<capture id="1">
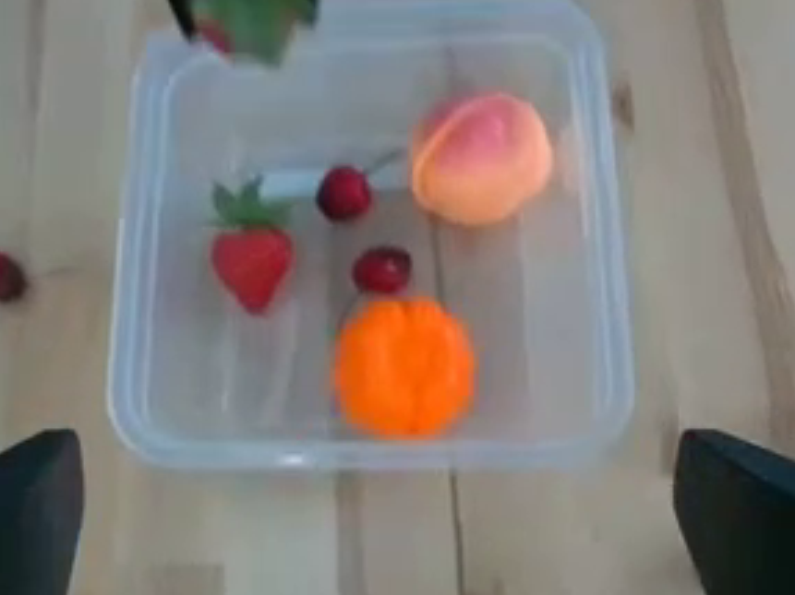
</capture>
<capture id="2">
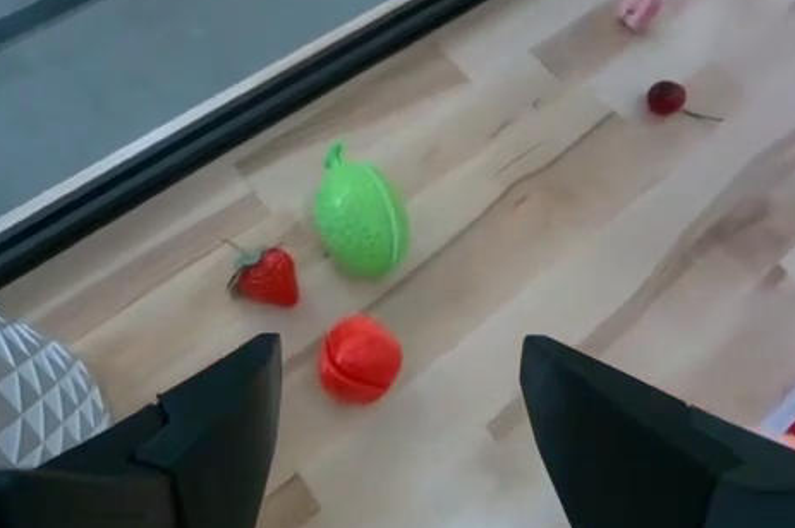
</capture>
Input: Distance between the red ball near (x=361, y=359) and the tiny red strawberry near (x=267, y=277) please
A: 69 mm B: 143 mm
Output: A
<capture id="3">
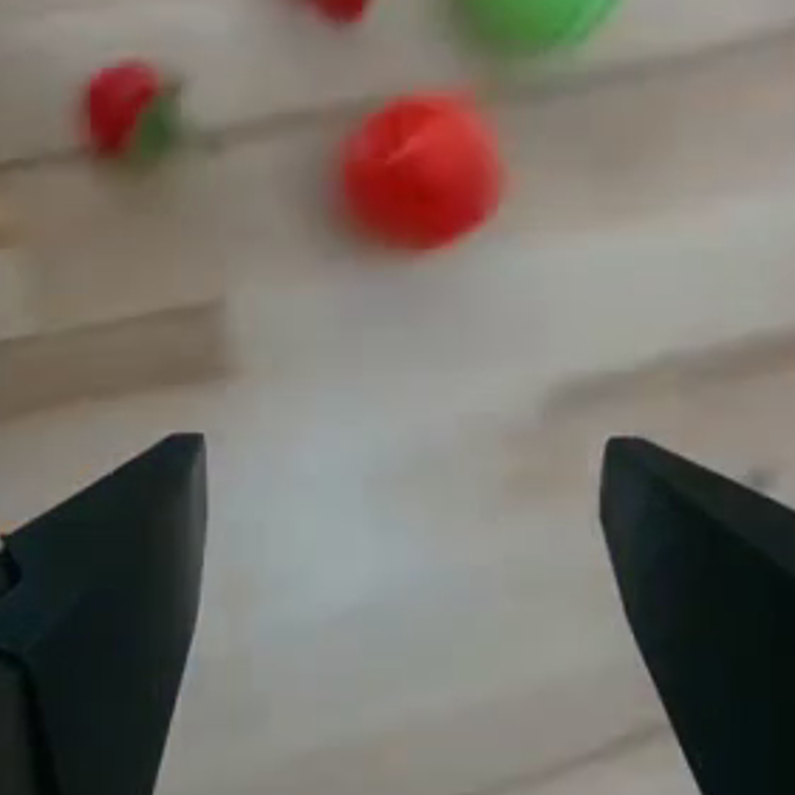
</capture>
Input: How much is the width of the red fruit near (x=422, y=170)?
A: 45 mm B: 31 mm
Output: A
